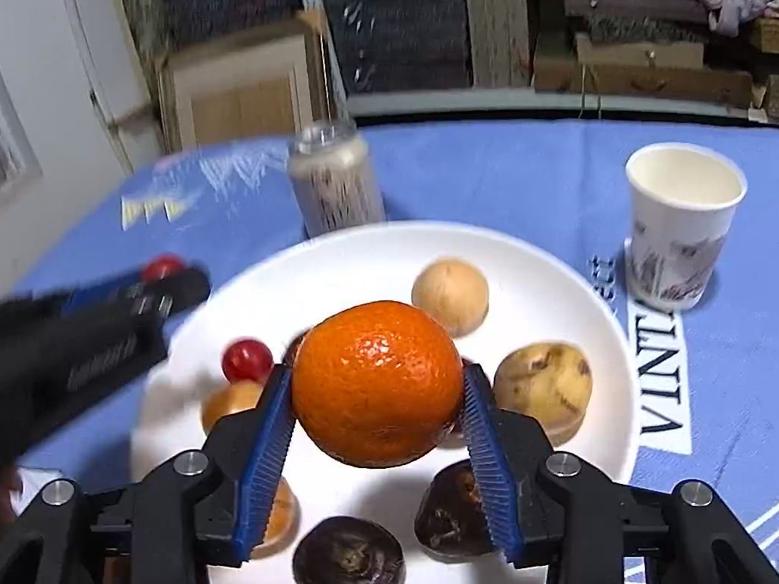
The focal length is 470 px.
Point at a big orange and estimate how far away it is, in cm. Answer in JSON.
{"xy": [377, 382], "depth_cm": 10.3}
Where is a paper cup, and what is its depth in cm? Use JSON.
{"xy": [682, 224], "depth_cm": 20.4}
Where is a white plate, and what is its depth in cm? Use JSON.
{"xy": [543, 273], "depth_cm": 25.7}
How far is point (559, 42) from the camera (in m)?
1.137
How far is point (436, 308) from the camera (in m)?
0.253
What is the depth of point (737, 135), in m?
0.378
